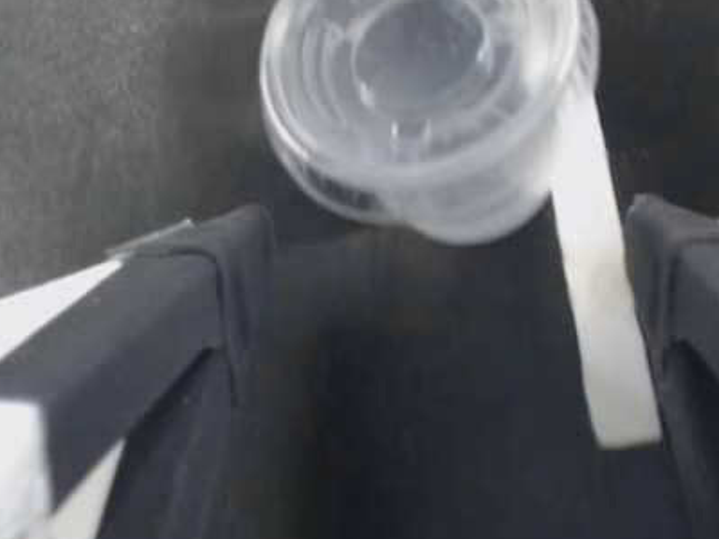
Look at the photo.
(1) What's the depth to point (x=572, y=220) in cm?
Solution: Around 16.9 cm
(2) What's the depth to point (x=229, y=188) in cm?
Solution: Around 18.9 cm
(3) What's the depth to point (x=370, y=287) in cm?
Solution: Around 17.5 cm
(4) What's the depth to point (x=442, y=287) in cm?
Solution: Around 17.1 cm
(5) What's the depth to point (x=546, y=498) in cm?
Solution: Around 15.2 cm
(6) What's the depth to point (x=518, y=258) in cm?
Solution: Around 16.9 cm
